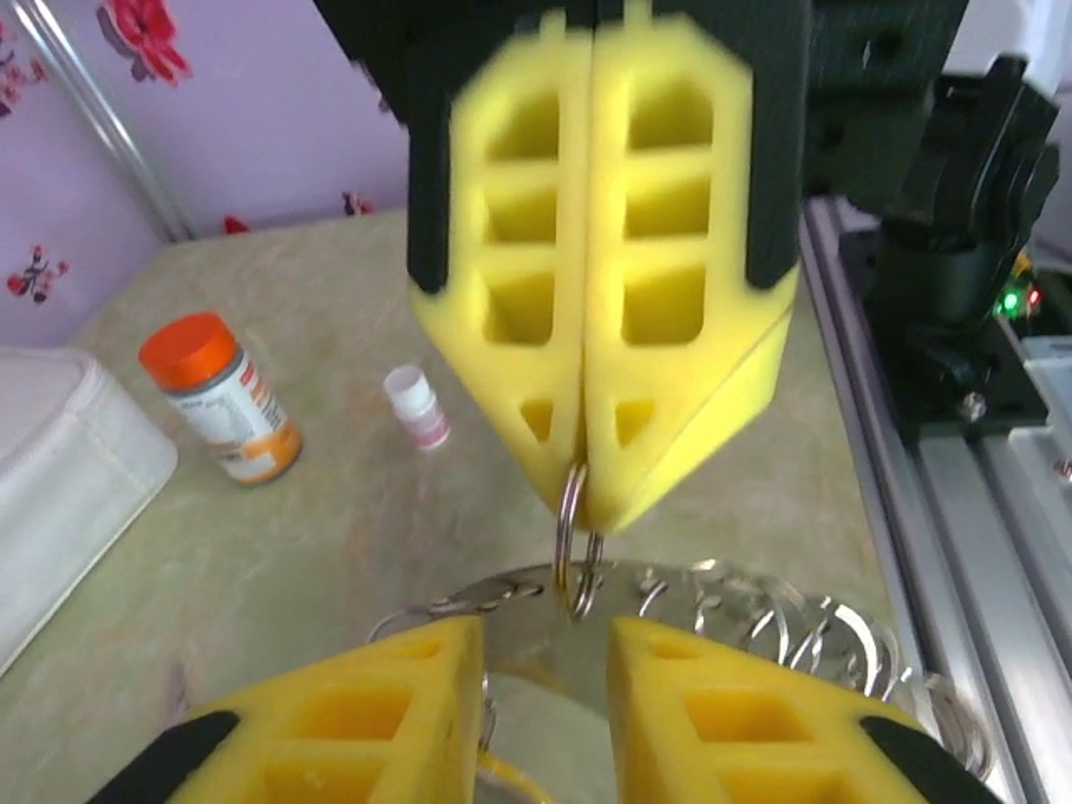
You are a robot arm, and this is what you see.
how big is the orange-capped plastic bottle at [218, 396] lengthwise
Use cm. Round it. Leave out the unit.
12
From the camera, how far is the orange-capped plastic bottle at [218, 396] in cm? Round it. Leave out the unit.
39
What's the actual width across the orange-capped plastic bottle at [218, 396] in cm? Round it. Leave out the unit.
5
